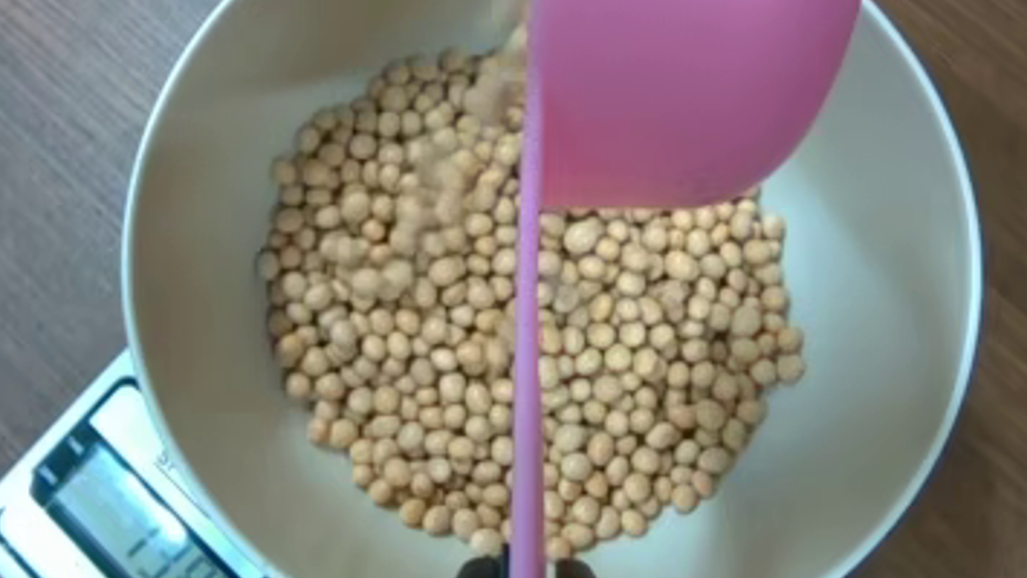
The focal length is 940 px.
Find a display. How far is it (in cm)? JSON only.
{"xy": [163, 562], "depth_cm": 24.4}
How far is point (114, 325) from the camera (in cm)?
28.0
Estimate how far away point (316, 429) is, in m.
0.22
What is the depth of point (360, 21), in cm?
22.7
